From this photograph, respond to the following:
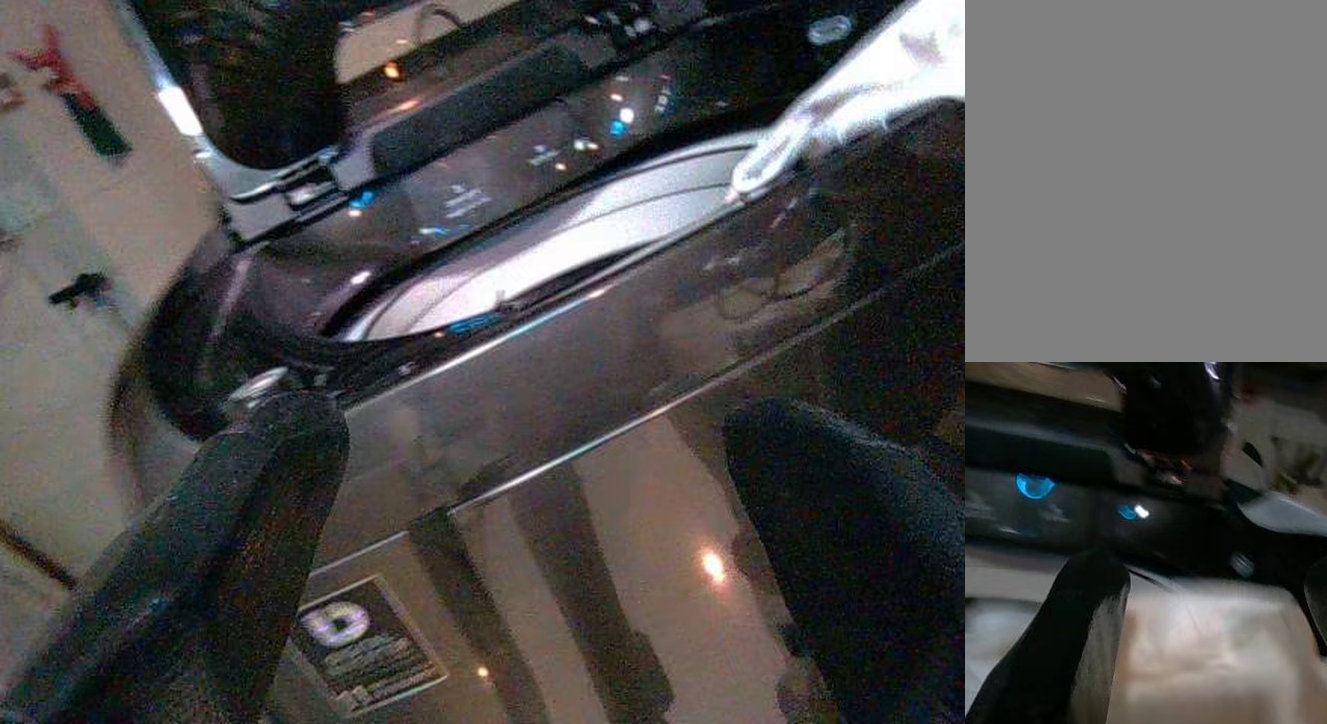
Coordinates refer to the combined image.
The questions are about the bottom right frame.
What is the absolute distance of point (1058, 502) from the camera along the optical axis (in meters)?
0.459

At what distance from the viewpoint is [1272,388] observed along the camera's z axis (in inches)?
38.22

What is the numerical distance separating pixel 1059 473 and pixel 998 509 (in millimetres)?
76

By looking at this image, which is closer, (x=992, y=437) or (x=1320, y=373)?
(x=992, y=437)

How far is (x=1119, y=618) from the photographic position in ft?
0.293

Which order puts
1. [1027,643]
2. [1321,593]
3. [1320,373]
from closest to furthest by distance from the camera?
[1027,643] < [1321,593] < [1320,373]

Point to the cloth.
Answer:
[1207,719]

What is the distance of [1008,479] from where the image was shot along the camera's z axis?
45.4 cm

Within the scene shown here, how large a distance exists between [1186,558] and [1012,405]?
0.756 feet

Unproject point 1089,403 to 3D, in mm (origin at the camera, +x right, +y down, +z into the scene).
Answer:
(-55, -139, 425)

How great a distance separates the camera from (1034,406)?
16.93 inches

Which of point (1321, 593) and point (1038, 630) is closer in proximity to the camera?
point (1038, 630)

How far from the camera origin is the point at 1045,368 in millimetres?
410

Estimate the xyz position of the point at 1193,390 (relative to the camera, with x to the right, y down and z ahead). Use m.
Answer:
(0.046, -0.149, 0.411)

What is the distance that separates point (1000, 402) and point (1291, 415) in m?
0.769

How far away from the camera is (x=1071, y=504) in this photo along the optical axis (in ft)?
1.507

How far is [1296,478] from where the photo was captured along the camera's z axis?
103.8 centimetres

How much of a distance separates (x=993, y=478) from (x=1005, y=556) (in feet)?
0.288
